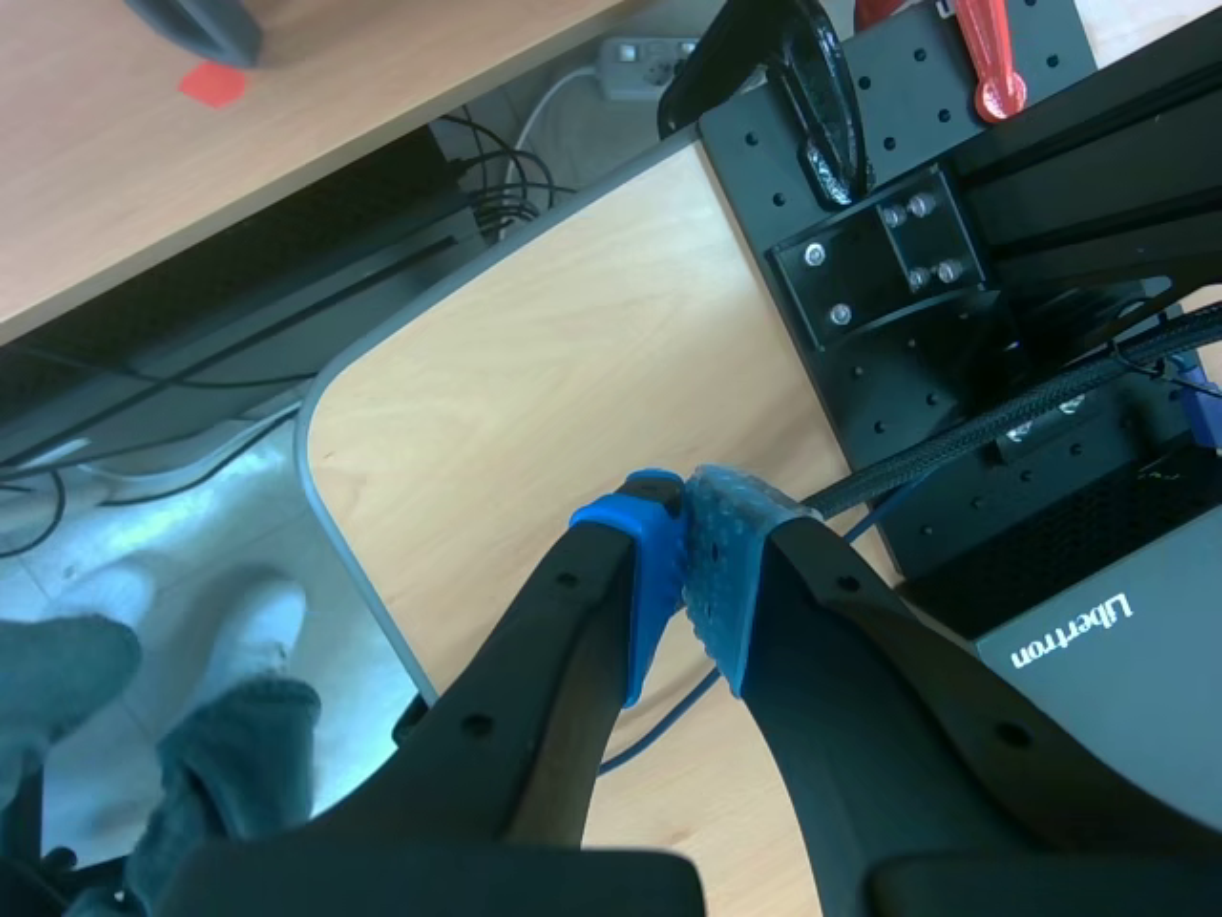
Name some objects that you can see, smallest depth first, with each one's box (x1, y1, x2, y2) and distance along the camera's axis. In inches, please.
1. black clamp: [659, 0, 873, 210], 12.9 in
2. red paper piece: [179, 61, 246, 109], 13.3 in
3. red clamp: [853, 0, 1027, 122], 13.7 in
4. black perforated metal plate: [699, 0, 1186, 579], 14.7 in
5. white power strip: [596, 36, 697, 101], 38.2 in

